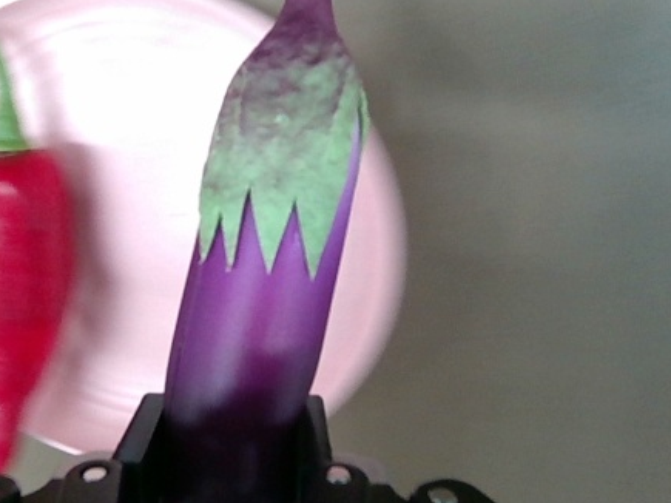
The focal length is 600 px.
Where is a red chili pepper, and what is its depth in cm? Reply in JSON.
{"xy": [11, 187], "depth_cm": 21.1}
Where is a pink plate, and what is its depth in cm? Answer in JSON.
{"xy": [125, 60], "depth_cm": 21.9}
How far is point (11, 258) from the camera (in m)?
0.215
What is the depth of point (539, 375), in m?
0.252
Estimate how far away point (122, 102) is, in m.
0.225
